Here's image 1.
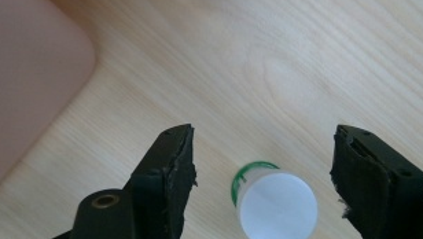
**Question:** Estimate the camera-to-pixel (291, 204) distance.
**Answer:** 14.4 cm

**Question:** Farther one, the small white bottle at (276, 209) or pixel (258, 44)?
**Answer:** pixel (258, 44)

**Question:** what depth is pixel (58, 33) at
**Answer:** 14.2 cm

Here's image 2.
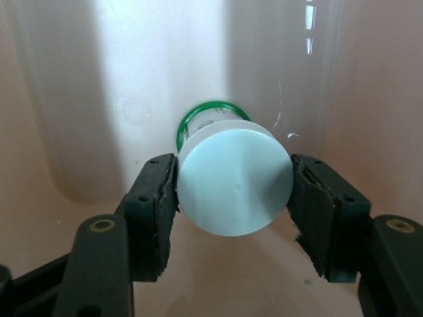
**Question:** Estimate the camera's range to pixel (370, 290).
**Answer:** 6.4 cm

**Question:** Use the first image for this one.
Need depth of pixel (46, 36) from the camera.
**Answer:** 13.4 cm

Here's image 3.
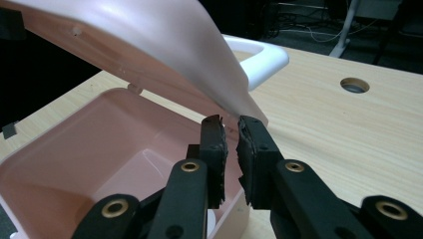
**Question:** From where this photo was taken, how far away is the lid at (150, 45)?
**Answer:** 7.0 cm

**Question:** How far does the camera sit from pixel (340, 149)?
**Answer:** 31.9 cm

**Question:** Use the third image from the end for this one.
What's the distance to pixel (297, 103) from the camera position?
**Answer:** 20.0 cm

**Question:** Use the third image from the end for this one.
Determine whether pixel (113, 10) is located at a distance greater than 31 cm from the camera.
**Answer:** no

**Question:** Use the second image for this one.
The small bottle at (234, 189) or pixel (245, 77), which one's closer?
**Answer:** the small bottle at (234, 189)

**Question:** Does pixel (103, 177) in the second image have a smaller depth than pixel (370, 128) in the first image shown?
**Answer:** yes

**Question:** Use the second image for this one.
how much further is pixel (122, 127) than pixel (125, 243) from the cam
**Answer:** 7.7 cm

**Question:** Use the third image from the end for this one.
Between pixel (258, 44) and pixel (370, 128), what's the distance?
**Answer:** 9.8 cm

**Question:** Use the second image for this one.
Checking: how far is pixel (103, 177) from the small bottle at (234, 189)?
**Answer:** 9.2 cm

